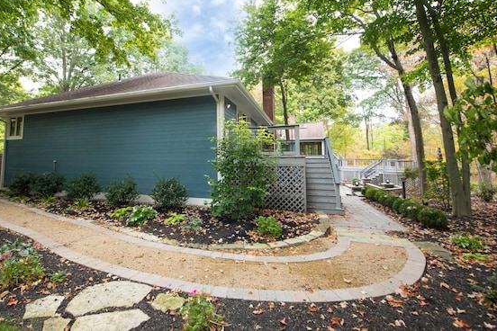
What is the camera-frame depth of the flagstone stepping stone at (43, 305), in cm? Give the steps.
Opposite edges: (22, 318), (64, 296)
Physical size across the line of sight: about 42.3 cm
Size in pixels = sqrt((64 - 22)^2 + (318 - 296)^2) = 47 px
Focal length: about 220 px
Depth = focal length * physical size / size in pixels = 220 * 42.3 / 47 = 198.0 cm
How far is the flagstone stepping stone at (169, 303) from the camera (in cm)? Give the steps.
Opposite edges: (150, 302), (184, 302)
Physical size across the line of sight: about 32.6 cm
Size in pixels = 184 - 150 = 34 px
Depth = focal length * physical size / size in pixels = 220 * 32.6 / 34 = 210.9 cm
